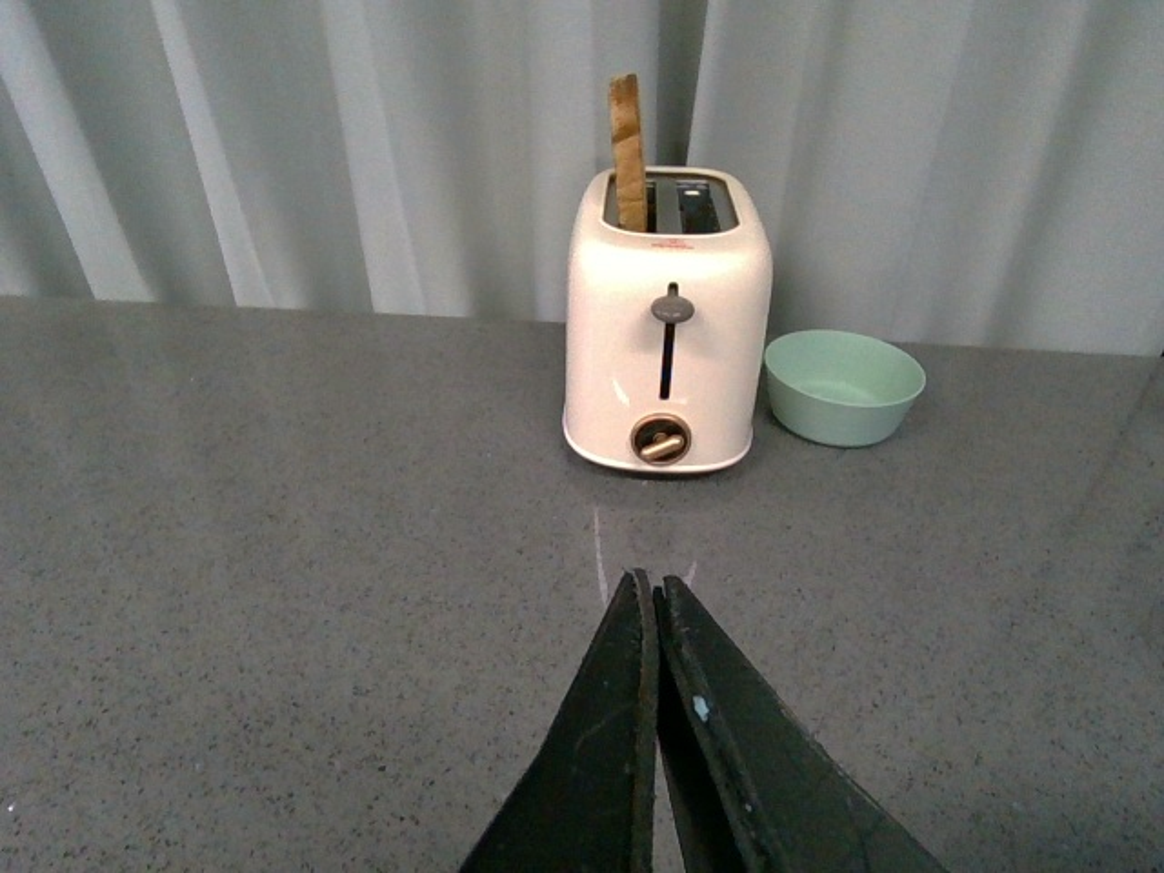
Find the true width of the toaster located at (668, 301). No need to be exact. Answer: 12 centimeters.
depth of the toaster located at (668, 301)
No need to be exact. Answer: 41 centimeters.
